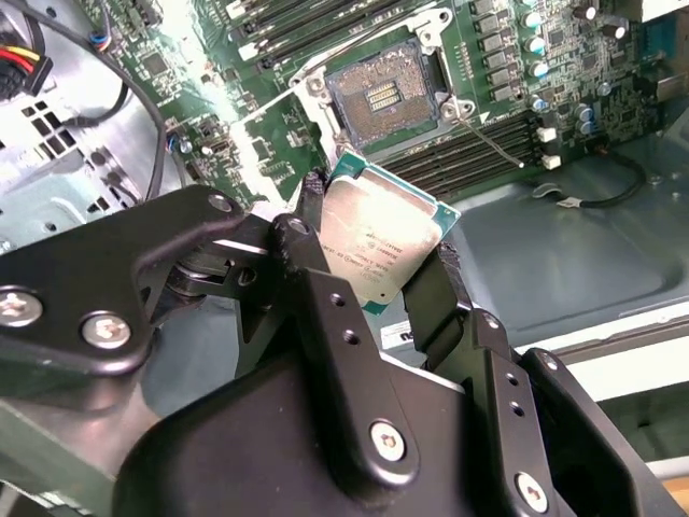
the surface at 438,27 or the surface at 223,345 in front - The surface at 438,27.
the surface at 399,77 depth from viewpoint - 10.2 inches.
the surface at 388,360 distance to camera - 3.6 inches.
